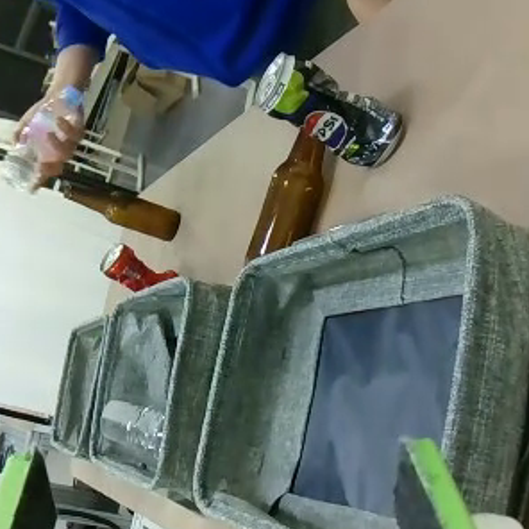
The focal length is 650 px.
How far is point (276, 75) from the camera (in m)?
0.531
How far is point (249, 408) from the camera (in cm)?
57.5
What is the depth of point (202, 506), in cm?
52.1
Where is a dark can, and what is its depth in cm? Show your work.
Location: (358, 129)
Opposite edges: (264, 74), (394, 149)
Size in the image = √((394 − 264)² + (149 − 74)²) = 150 px
Physical size ≈ 13.3 cm
Distance = focal length × physical size / size in the image = 650 × 13.3 / 150 = 57.6 cm
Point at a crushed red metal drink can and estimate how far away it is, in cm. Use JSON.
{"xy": [124, 267], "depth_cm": 91.6}
